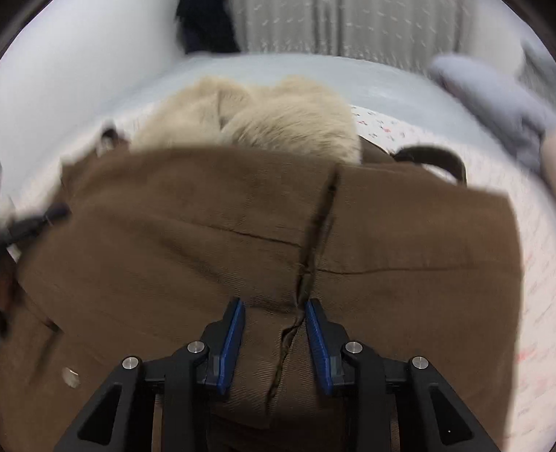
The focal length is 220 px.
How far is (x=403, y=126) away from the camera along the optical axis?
0.305m

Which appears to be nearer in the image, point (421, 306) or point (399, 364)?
point (399, 364)

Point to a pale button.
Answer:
(70, 377)

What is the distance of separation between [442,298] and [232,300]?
0.115 metres

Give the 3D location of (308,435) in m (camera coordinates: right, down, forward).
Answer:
(0.013, 0.085, 0.061)

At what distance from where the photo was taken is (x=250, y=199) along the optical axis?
136mm

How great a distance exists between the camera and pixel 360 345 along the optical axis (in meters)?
0.070

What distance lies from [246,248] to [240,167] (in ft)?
0.196

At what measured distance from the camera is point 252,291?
0.351 feet

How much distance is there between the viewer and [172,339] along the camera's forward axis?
0.092 m

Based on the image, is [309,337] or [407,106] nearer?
[309,337]

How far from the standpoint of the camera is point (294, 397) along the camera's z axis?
0.228 feet

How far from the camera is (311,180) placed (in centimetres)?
13.8

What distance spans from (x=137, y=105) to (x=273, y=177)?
56.6 cm

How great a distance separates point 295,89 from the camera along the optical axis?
0.209m

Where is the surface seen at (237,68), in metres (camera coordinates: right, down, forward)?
(-0.128, -0.521, 0.597)

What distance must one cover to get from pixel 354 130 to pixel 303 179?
93 mm

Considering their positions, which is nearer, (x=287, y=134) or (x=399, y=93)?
(x=287, y=134)
